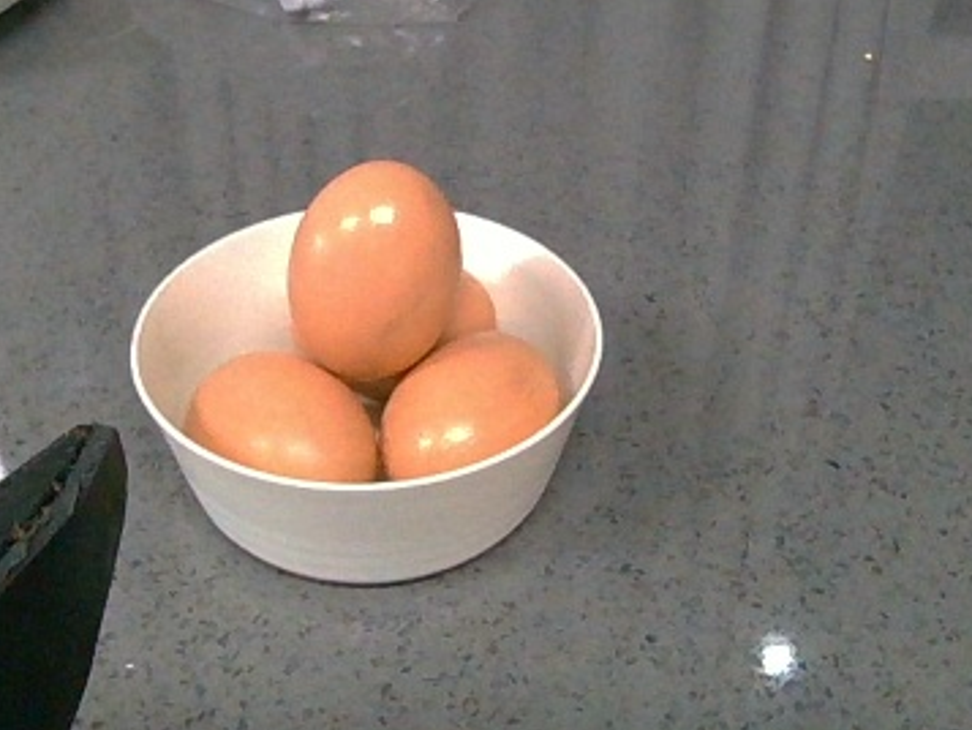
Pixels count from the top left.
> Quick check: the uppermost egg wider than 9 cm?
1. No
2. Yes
1. No
